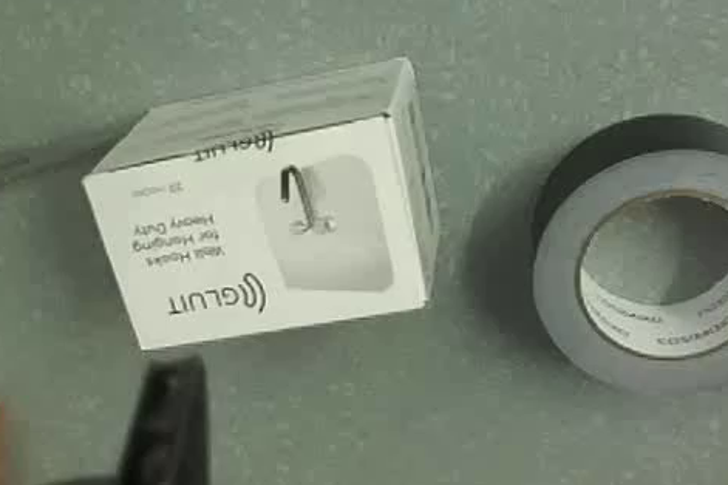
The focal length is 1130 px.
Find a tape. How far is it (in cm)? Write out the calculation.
Position in the image: (651, 346)
Edge pixels: (675, 116), (675, 393)
Size in the image = 393 - 116 = 277 px
Actual size: about 12.2 cm
Depth = focal length * actual size / size in the image = 1130 * 12.2 / 277 = 49.8 cm
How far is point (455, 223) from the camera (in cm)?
55.5
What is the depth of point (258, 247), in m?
0.480
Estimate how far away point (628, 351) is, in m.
0.504
